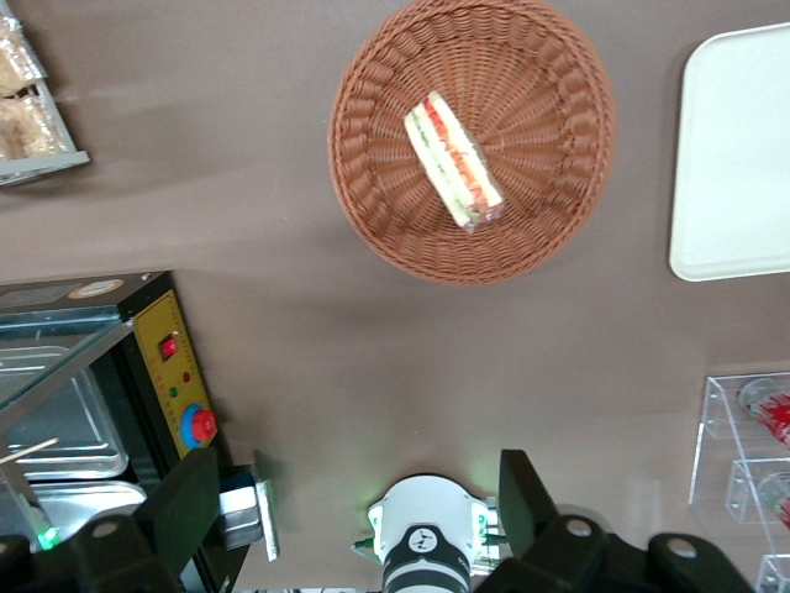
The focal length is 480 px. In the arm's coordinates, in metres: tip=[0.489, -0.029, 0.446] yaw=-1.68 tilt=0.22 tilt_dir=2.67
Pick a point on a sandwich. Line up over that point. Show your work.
Sandwich: pixel (454, 158)
Where the gripper would land: (415, 212)
Offset right in the picture ≈ 0.042 m
Offset up in the picture ≈ 0.069 m
Picture right, in the arm's axes = (cos(yaw), sin(yaw)) = (cos(-1.68), sin(-1.68)) = (-0.109, -0.994)
Picture up, in the arm's axes = (-sin(yaw), cos(yaw)) = (0.994, -0.109)
Move = offset right * picture right + offset up * picture up = 0.042 * (-0.109, -0.994) + 0.069 * (0.994, -0.109) = (0.064, -0.049) m
Goal = tip + move = (0.489, -0.029) + (0.064, -0.049) = (0.553, -0.078) m
Length of the move = sqrt(0.064^2 + (-0.049)^2) = 0.081 m
Lined up already (within 0.02 m)? 0.081 >= 0.02, so no
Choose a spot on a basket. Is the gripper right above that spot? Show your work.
Basket: pixel (372, 184)
Where the gripper would land: (415, 212)
Offset right in the picture ≈ -0.050 m
Offset up in the picture ≈ 0.034 m
Picture right, in the arm's axes = (cos(yaw), sin(yaw)) = (cos(-1.68), sin(-1.68)) = (-0.109, -0.994)
Picture up, in the arm's axes = (-sin(yaw), cos(yaw)) = (0.994, -0.109)
Move = offset right * picture right + offset up * picture up = -0.050 * (-0.109, -0.994) + 0.034 * (0.994, -0.109) = (0.039, 0.046) m
Goal = tip + move = (0.489, -0.029) + (0.039, 0.046) = (0.528, 0.017) m
Length of the move = sqrt(0.039^2 + 0.046^2) = 0.060 m
Lined up (within 0.02 m)? 0.060 >= 0.02, so no
